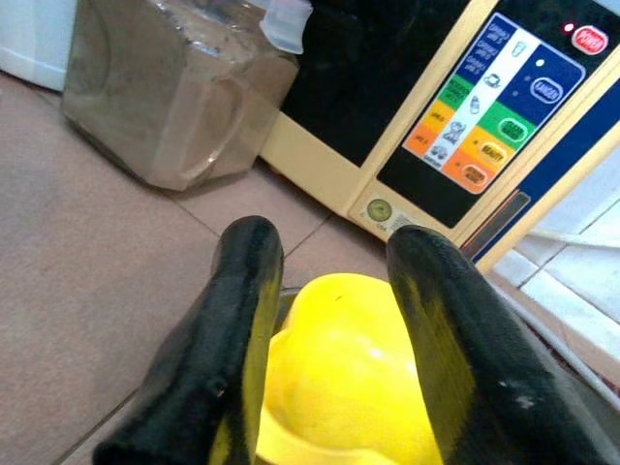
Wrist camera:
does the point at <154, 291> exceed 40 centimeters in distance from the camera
no
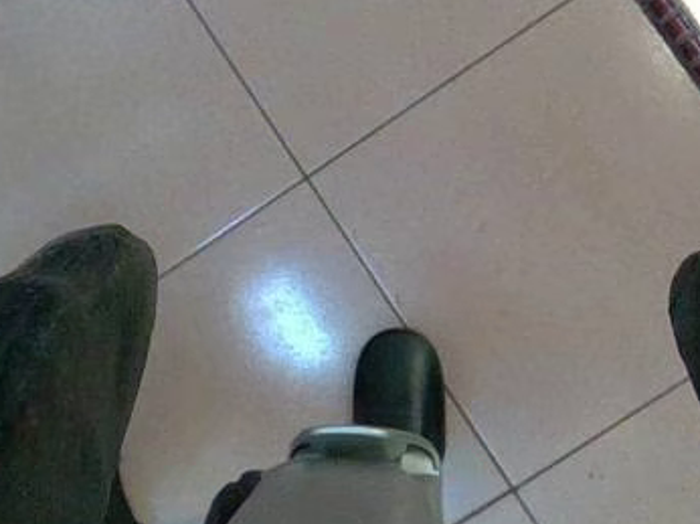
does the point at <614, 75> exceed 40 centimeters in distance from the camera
yes
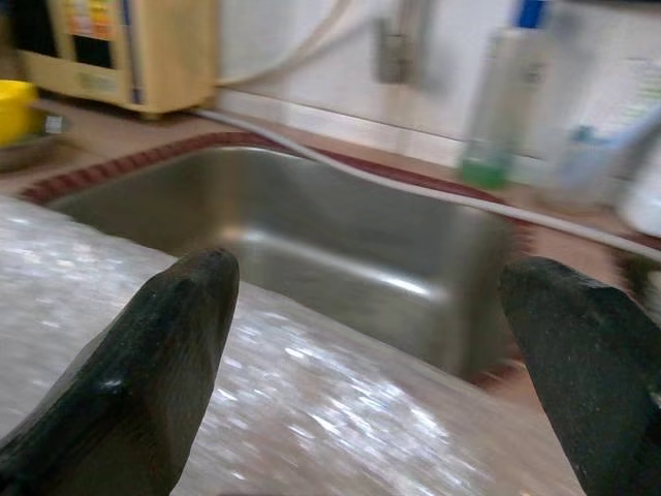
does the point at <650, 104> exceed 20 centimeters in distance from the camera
yes
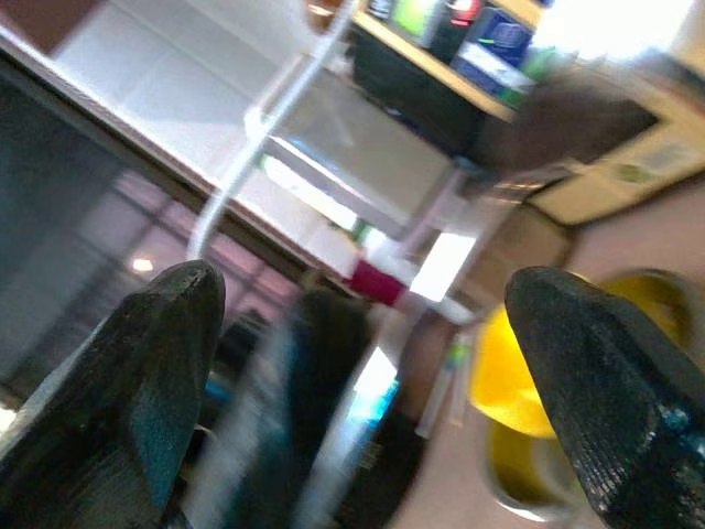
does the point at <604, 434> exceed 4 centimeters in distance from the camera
yes
